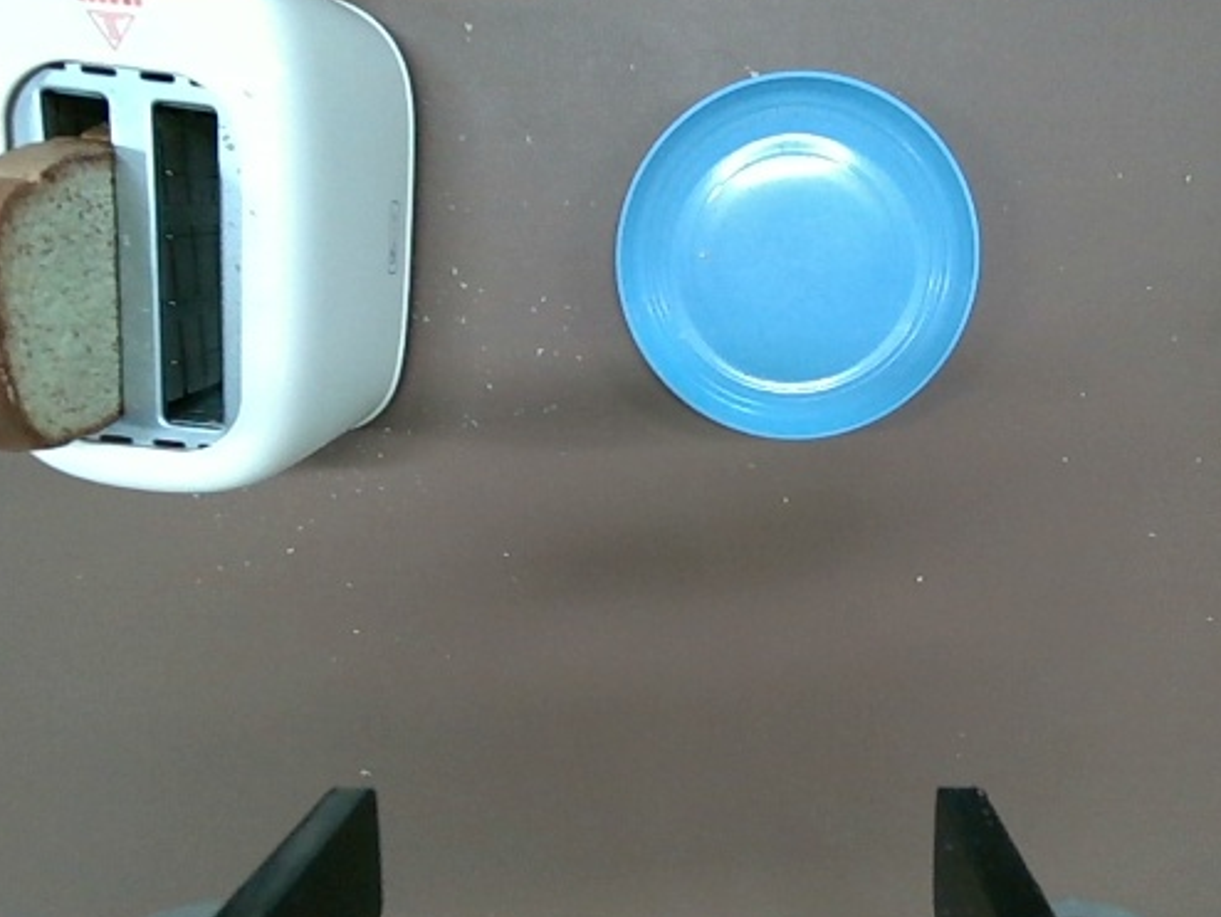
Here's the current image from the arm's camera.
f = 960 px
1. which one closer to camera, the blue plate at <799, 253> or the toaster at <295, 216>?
the toaster
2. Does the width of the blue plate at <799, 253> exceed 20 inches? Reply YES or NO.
NO
